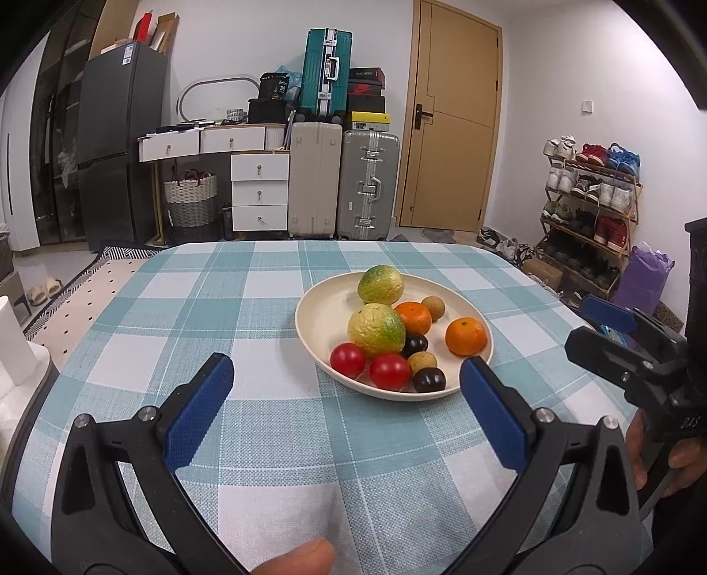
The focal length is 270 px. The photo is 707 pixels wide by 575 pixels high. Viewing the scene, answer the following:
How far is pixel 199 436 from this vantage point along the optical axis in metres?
0.064

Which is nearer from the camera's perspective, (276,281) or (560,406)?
(560,406)

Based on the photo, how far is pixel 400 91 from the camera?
5.870 ft

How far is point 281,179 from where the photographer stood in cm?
154.8

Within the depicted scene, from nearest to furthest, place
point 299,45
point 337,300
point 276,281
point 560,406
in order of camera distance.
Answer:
point 560,406 → point 337,300 → point 276,281 → point 299,45

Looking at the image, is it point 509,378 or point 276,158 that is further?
point 276,158

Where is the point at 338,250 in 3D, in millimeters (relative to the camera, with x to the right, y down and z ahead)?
(-13, -50, 500)

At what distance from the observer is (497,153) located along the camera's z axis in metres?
2.185

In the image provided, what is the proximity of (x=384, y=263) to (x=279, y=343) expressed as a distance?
26.2 centimetres

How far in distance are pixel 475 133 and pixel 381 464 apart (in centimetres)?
267.5

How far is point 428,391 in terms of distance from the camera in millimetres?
198

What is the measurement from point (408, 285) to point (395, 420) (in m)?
0.206

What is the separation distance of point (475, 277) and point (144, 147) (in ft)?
6.166

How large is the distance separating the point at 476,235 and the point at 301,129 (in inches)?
76.17

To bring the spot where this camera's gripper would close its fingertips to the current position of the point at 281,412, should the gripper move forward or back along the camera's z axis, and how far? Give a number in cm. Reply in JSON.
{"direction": "forward", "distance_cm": 6.0}

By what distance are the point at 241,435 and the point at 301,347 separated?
114 millimetres

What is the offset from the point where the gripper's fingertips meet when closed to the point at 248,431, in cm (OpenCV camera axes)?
(-7.2, 7.9, 3.9)

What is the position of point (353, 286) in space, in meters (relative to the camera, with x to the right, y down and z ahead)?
(0.010, 0.012, 0.356)

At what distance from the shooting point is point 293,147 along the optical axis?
1462mm

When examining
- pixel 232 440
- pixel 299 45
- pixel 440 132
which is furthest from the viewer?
pixel 440 132

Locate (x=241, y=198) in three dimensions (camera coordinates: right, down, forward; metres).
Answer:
(-0.657, -0.498, 1.585)

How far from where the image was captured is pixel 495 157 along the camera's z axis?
2199 mm

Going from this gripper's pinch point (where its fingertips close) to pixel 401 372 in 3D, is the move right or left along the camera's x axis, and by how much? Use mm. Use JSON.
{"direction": "right", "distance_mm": 45}

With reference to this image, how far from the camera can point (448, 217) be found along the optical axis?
2433 mm

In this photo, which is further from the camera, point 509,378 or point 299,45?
point 299,45

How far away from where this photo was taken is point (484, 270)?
494mm

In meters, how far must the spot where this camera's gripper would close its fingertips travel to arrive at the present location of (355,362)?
0.093
